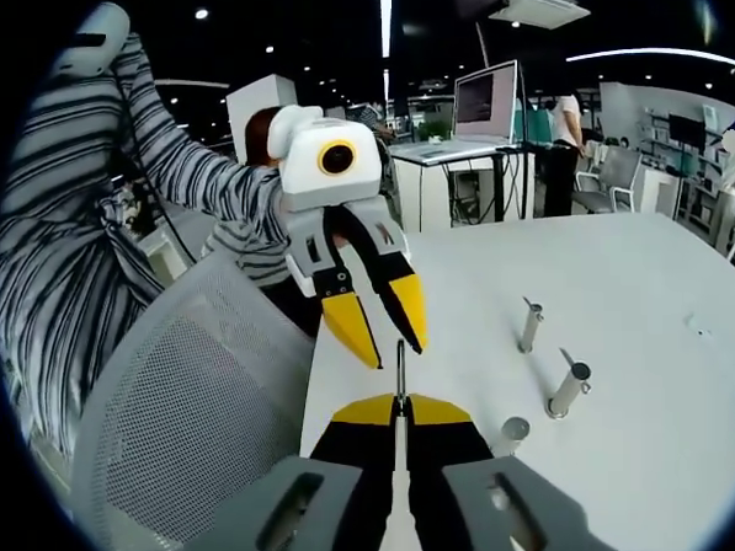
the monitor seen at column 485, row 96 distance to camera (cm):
55.9
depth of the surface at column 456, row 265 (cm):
43.0
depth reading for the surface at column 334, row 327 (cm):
15.3
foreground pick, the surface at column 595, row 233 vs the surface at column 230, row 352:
surface at column 230, row 352
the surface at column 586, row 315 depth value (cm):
26.0
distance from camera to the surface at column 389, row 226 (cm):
19.3
